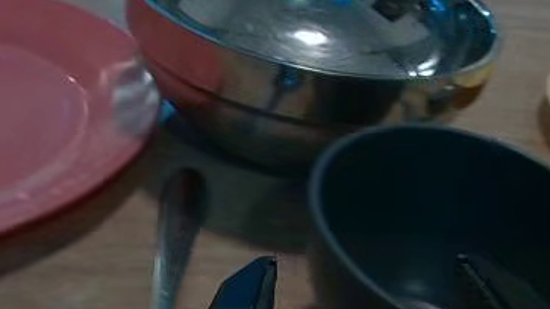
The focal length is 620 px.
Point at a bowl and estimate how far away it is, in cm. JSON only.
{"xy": [288, 40], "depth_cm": 32.2}
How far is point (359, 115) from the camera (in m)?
0.240
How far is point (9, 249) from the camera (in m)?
0.217
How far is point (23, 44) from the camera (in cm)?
31.9
